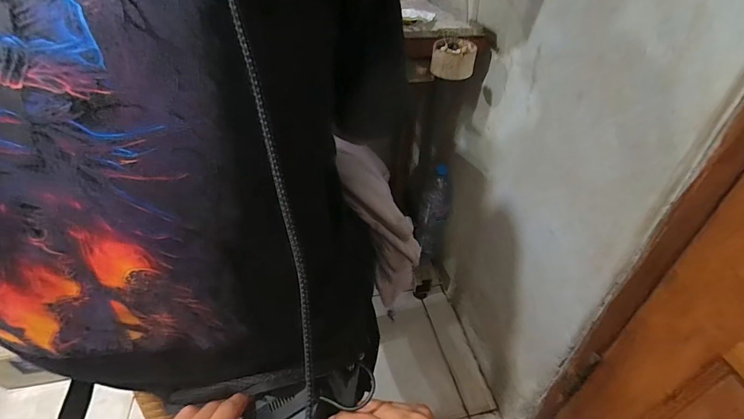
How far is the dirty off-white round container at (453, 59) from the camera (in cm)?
69.0
